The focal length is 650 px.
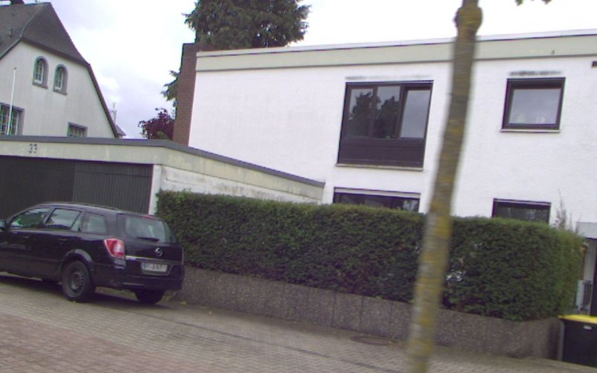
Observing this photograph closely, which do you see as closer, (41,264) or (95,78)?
(41,264)

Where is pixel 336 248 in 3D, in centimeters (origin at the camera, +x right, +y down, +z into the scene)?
(61, 97, 1040)

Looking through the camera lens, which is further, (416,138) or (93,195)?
(416,138)

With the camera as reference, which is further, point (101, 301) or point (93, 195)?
point (93, 195)

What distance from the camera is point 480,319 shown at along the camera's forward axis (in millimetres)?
9096

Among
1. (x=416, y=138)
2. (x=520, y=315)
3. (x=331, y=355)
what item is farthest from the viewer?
(x=416, y=138)

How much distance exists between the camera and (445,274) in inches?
97.7

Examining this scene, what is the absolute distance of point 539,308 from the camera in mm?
9205

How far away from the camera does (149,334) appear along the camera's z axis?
7.93 metres

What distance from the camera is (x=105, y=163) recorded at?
45.3ft

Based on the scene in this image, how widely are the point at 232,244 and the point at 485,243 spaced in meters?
4.53

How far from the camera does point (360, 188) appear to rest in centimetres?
1732

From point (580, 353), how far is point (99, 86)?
29338mm

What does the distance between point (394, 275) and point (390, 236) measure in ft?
1.90

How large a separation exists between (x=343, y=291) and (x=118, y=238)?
3613 mm

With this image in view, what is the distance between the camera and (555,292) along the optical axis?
9741mm

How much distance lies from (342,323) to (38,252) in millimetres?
5015

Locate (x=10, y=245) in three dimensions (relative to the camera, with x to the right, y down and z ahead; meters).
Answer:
(-4.78, 0.96, 10.88)

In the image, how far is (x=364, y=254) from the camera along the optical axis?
399 inches

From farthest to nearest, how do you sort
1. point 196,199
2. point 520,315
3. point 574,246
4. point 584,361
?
point 196,199 > point 574,246 > point 584,361 > point 520,315

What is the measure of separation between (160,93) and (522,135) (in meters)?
19.7

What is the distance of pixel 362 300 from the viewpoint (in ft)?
33.3

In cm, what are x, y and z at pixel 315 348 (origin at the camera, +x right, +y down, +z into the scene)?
(21, 199, 809)
